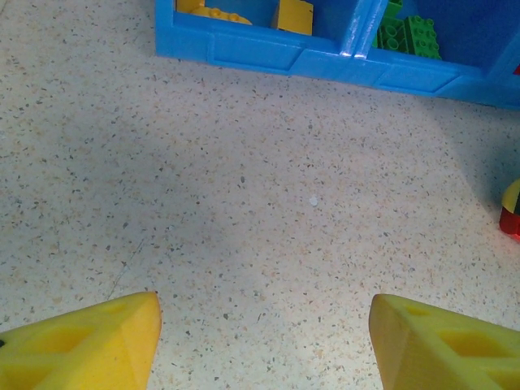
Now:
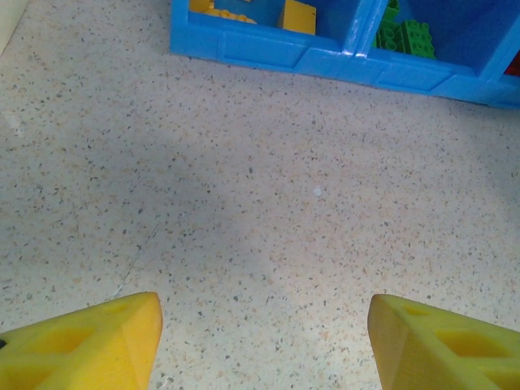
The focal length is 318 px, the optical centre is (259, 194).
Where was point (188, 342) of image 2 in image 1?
[174, 363]
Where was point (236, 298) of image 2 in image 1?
[226, 316]
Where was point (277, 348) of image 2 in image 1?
[269, 368]
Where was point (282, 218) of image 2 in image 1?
[275, 230]
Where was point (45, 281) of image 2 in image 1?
[24, 302]
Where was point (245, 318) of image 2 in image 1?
[235, 337]
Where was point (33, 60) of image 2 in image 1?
[11, 64]
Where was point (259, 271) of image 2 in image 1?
[250, 287]
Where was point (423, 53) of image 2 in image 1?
[427, 51]
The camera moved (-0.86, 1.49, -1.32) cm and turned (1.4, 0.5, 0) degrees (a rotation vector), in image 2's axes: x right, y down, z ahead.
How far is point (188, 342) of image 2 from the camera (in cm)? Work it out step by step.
Same point in image 1: (174, 363)
Lens distortion: small
Corrected for the turn = (174, 363) rotated by (-1.4, -0.5, 0) degrees = (170, 374)
Shift in y = 374 - 342 = 32 px
Pixels from centre = 374 - 194 = 180 px
Depth = (focal length * move down - pixels from centre * move ahead) / shift = (318 * 1.49 - 180 * (-1.32)) / 32 = (473.82 - (-237.6)) / 32 = 711.42 / 32 = 22.2 cm
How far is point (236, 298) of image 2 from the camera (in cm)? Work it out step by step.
Same point in image 1: (226, 316)
Lens distortion: small
Corrected for the turn = (226, 316) rotated by (-1.4, -0.5, 0) degrees = (223, 325)
Shift in y = 325 - 298 = 27 px
Pixels from centre = 325 - 194 = 131 px
Depth = (focal length * move down - pixels from centre * move ahead) / shift = (318 * 1.49 - 131 * (-1.32)) / 27 = (473.82 - (-172.92)) / 27 = 646.74 / 27 = 24.0 cm
